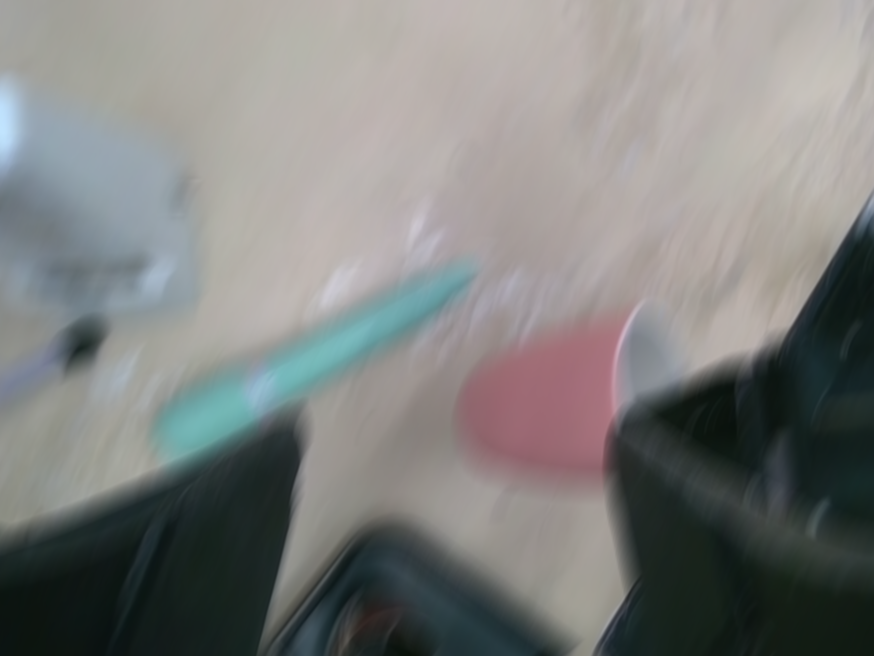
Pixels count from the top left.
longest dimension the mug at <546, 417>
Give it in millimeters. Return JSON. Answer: {"estimate_mm": 122}
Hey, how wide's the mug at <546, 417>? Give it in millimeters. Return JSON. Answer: {"estimate_mm": 76}
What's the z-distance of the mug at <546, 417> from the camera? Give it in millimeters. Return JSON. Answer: {"estimate_mm": 277}
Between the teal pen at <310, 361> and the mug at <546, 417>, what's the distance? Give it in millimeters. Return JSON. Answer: {"estimate_mm": 184}
